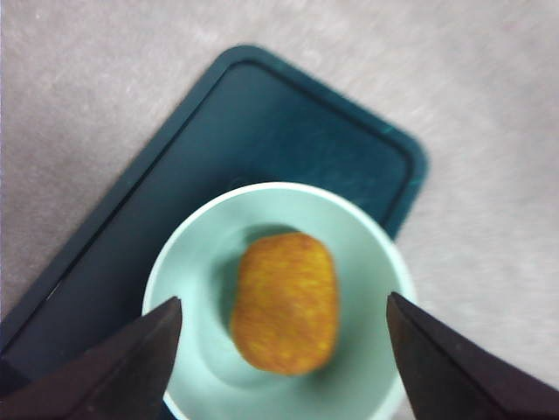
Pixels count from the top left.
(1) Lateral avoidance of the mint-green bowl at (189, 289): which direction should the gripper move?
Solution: right
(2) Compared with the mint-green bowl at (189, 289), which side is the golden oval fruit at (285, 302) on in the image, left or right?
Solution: right
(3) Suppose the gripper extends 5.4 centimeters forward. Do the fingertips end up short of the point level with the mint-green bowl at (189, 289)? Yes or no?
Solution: yes
